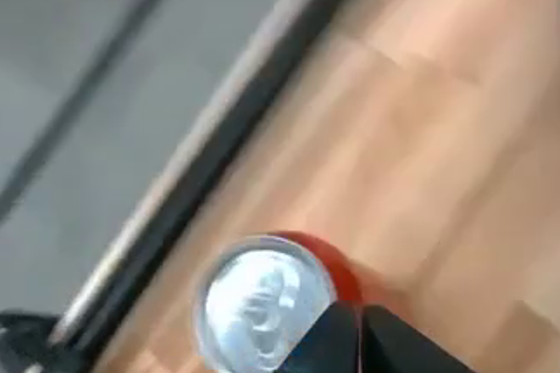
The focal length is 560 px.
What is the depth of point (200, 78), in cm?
145.3
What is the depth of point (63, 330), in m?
0.361
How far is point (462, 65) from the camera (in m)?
0.316
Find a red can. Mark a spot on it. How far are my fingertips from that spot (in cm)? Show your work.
Where the fingertips would meet: at (358, 327), depth ≈ 11.0 cm
Red can: at (259, 311), depth ≈ 19.6 cm
Ahead = object depth - fingertip depth = 19.6 - 11.0 = 8.6 cm
Right of the fingertips ≈ -2.7 cm
Down from the fingertips ≈ 1.0 cm
Straight-line distance = √(ahead² + right² + down²) = √(8.6² + (-2.7)² + 1.0²) = 9.1 cm
